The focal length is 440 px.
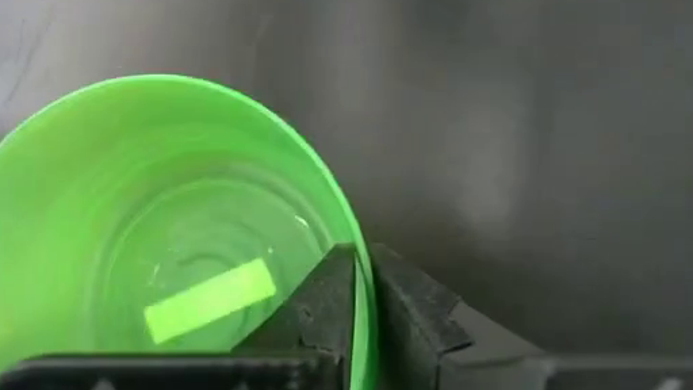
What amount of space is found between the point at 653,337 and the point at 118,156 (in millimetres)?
161

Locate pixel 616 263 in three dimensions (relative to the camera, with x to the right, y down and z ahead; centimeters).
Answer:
(7.5, 1.9, 12.6)

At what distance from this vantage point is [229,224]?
0.139 metres

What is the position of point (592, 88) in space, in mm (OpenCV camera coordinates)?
(71, -31, 131)

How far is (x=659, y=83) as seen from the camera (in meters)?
0.128

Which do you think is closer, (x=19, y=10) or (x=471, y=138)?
(x=471, y=138)

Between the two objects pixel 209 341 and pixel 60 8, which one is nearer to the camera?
pixel 209 341

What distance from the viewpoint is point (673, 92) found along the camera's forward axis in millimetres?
127

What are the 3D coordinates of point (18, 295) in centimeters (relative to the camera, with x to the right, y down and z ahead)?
(-9.8, 3.0, 12.4)

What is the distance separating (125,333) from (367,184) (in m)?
0.092

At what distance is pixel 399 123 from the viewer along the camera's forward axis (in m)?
0.138

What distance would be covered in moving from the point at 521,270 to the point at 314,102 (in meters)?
0.081

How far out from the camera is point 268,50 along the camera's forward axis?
14.7 centimetres

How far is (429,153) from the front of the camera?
13.5 cm

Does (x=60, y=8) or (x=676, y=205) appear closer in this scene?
(x=676, y=205)

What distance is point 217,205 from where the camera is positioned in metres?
0.140

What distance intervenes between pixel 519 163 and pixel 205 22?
0.378 ft

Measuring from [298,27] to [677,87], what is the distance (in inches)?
4.49

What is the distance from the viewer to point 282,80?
14.5cm

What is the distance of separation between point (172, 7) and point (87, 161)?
6.6 centimetres

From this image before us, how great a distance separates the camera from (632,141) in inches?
5.03
